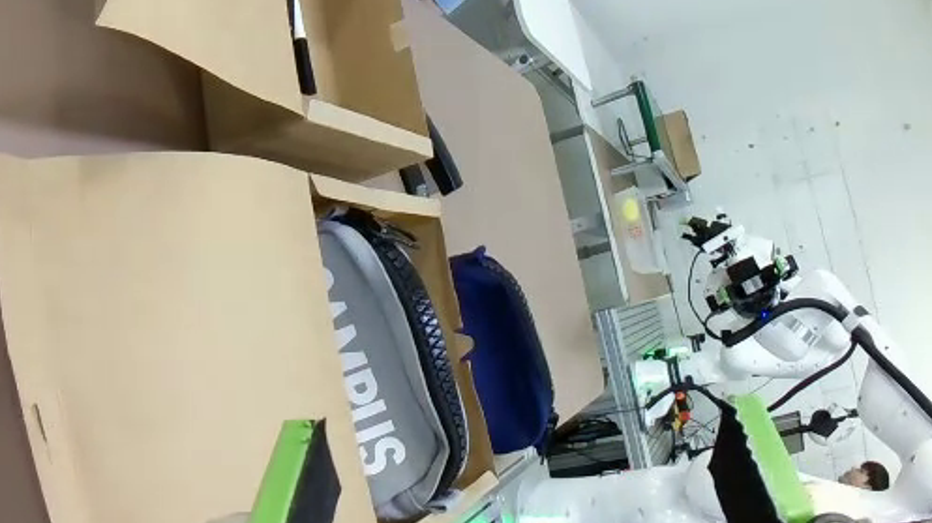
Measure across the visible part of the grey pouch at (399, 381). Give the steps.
Physical size ≈ 20.9 cm
Opposite edges: (357, 211), (431, 508)
Size in pixels = √((431 - 357)² + (508 - 211)²) = 306 px
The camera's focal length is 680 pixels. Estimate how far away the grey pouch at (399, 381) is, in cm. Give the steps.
Depth = focal length × physical size / size in pixels = 680 × 20.9 / 306 = 46.4 cm
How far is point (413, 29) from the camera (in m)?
0.808
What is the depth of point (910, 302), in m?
2.855
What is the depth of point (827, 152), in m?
3.053
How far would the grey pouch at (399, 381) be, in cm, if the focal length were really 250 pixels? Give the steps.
Depth = focal length × physical size / size in pixels = 250 × 20.9 / 306 = 17.1 cm
